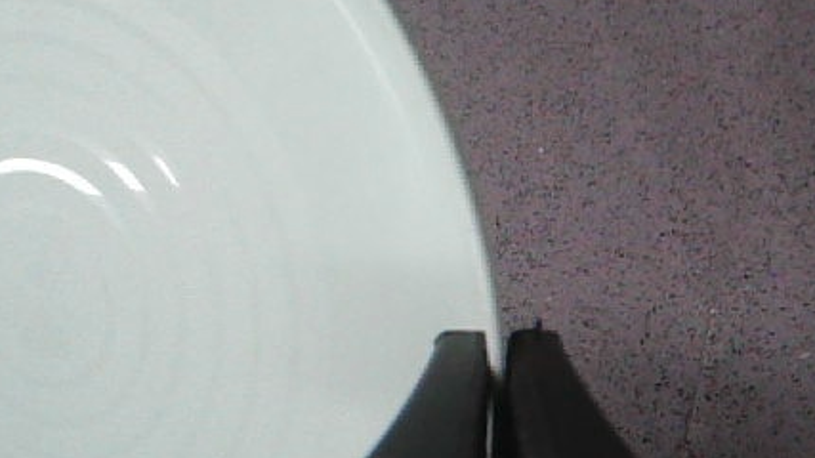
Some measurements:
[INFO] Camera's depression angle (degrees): 49
